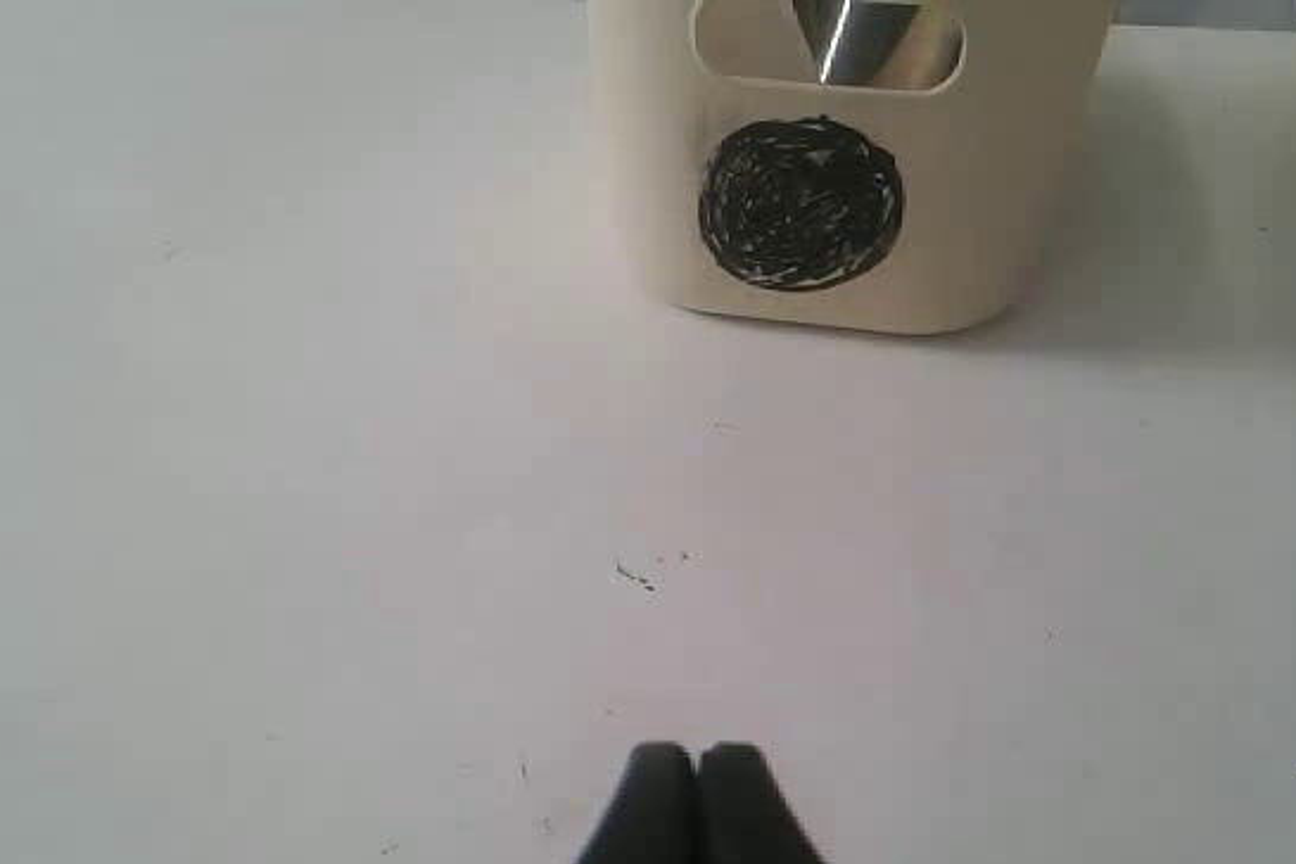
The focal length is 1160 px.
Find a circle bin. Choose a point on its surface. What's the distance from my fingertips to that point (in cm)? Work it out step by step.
Where the fingertips would meet: pixel (695, 828), depth ≈ 12.0 cm
Circle bin: pixel (782, 195), depth ≈ 37.9 cm
Ahead = object depth - fingertip depth = 37.9 - 12.0 = 25.9 cm
Right of the fingertips ≈ 3.2 cm
Down from the fingertips ≈ -13.6 cm
Distance = sqrt(ahead^2 + right^2 + down^2) = sqrt(25.9^2 + 3.2^2 + (-13.6)^2) = 29.4 cm
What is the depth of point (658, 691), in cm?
30.2
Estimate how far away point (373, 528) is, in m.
0.347
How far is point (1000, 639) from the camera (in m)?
0.317
